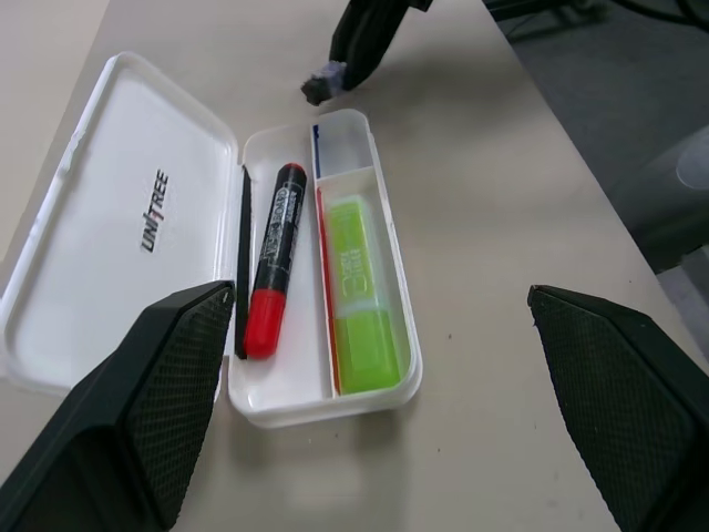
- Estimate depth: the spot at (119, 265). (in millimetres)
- 178 mm.
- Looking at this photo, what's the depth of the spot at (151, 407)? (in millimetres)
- 63 mm.
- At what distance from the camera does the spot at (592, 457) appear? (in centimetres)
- 7.8 cm.
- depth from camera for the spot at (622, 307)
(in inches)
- 3.1 in.
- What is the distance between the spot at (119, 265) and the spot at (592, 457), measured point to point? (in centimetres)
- 17.5 cm.
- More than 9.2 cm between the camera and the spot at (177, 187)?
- Yes.
